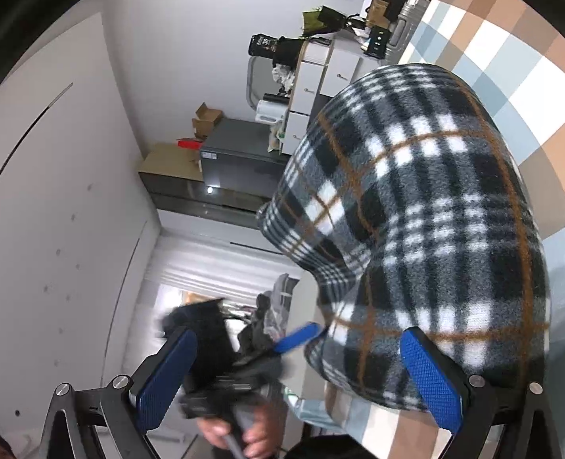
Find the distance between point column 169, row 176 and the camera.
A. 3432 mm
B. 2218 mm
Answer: B. 2218 mm
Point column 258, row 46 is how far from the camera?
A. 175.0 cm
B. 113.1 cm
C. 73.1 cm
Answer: B. 113.1 cm
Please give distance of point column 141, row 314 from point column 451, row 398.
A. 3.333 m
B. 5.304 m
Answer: A. 3.333 m
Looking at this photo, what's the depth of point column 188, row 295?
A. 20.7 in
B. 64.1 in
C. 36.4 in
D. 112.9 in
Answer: D. 112.9 in
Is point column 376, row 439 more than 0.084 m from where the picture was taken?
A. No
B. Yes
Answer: B. Yes
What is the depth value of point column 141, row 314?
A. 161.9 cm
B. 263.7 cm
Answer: B. 263.7 cm
